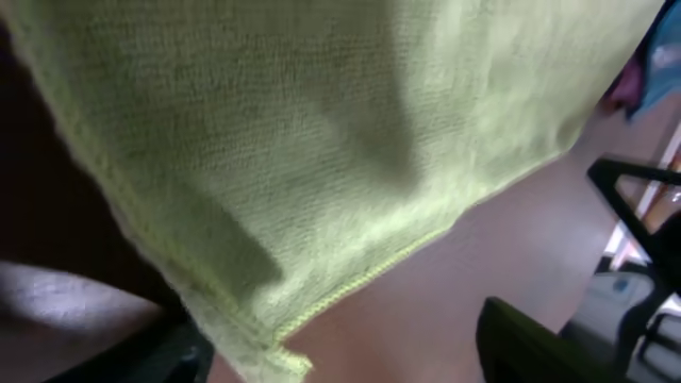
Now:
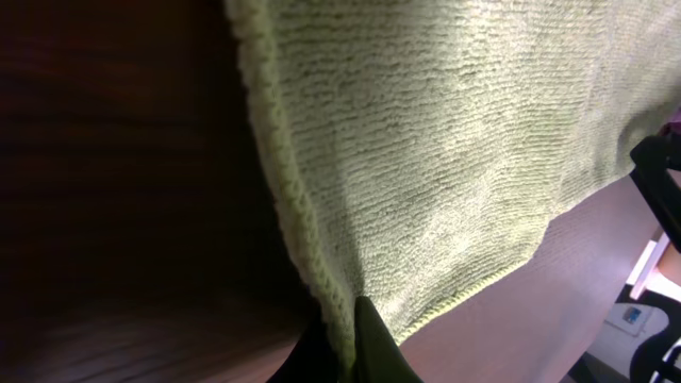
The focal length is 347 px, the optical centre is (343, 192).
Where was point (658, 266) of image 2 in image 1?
[636, 241]
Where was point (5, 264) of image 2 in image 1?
out of view
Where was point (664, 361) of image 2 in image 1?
[649, 325]
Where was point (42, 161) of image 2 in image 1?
out of view
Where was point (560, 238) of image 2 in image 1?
[509, 214]
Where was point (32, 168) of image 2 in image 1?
out of view
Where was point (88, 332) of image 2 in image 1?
out of view
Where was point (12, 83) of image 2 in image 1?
out of view
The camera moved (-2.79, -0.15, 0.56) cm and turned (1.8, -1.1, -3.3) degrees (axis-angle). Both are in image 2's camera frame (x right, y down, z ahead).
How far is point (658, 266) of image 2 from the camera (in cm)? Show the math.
Same point in image 1: (636, 241)
Lens distortion: small
Without the rotation = (636, 241) rotated by (-1.8, 1.1, 3.3) degrees = (646, 270)
Shift in x = 646 − 658 = -12 px
Pixels from centre = 646 − 343 = 303 px
Depth = (focal length × move right − pixels from centre × move ahead) ÷ shift = (347 × (-2.79) − 303 × 0.56) ÷ (-12) = (-968.13 − 169.68) ÷ (-12) = -1137.81 ÷ (-12) = 94.8 cm
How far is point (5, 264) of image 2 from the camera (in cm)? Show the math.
Same point in image 1: out of view, so can't triangulate
Depth by eye ≈ 4.8 cm
